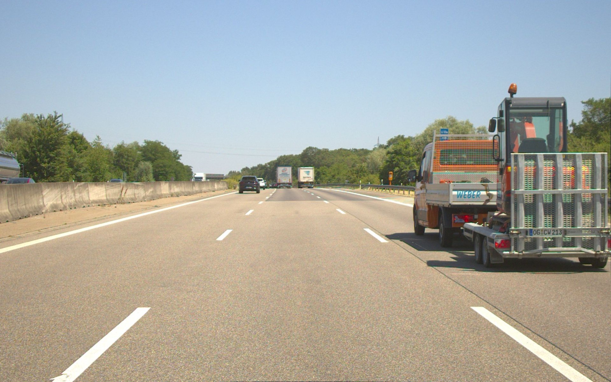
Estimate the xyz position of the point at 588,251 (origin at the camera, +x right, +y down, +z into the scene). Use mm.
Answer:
(4056, 901, 15529)

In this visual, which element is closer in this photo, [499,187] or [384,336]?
[384,336]

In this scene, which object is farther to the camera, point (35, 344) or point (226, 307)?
point (226, 307)

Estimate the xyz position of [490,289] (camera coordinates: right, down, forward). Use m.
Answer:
(2.51, 1.36, 14.61)

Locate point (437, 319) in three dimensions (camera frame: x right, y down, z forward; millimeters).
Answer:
(1409, 1374, 11446)

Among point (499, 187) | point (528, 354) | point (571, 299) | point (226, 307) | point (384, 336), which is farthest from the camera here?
point (499, 187)

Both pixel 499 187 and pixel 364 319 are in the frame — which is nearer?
pixel 364 319

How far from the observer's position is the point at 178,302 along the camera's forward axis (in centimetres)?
1281

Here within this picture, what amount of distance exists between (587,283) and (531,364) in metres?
6.99

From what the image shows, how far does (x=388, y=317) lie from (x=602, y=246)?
16.7ft

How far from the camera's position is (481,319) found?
1139 cm

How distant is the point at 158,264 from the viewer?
59.3 ft

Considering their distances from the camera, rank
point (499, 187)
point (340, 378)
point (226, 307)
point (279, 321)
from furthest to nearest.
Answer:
point (499, 187)
point (226, 307)
point (279, 321)
point (340, 378)

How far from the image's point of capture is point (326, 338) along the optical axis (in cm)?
1006

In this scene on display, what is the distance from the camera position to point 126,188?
191 ft

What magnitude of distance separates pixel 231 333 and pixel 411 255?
404 inches

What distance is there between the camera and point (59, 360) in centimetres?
875

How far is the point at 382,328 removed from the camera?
35.4 feet

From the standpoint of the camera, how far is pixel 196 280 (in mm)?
15415

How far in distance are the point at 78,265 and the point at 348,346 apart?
9.17m

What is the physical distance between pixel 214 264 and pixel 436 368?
9.99 m

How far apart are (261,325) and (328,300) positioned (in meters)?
2.22

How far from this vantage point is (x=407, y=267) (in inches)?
695
